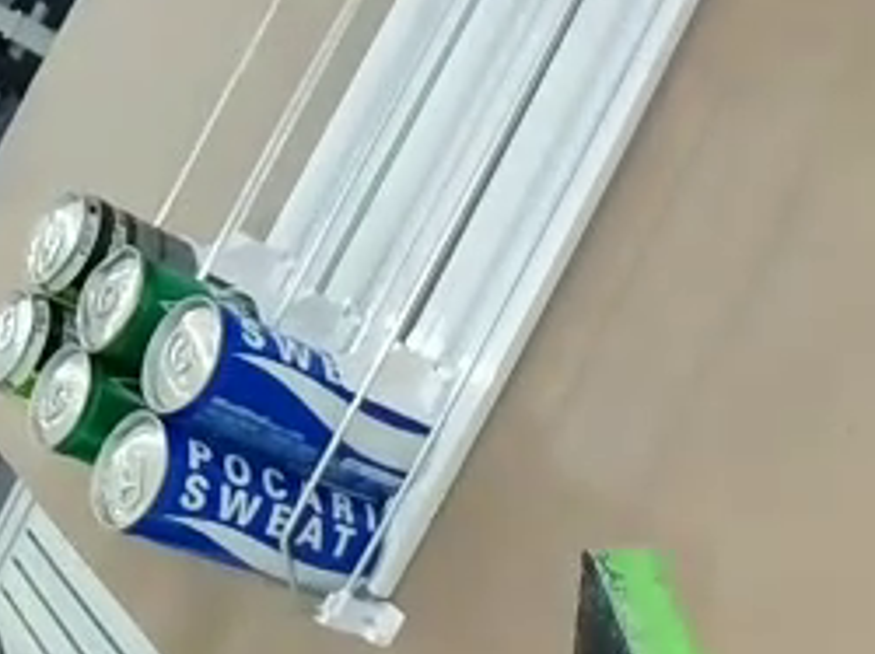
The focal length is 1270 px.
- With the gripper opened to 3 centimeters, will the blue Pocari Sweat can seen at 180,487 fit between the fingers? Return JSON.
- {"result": false}
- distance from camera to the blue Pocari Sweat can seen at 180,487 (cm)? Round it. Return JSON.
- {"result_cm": 51}
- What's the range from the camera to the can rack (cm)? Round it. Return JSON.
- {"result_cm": 65}
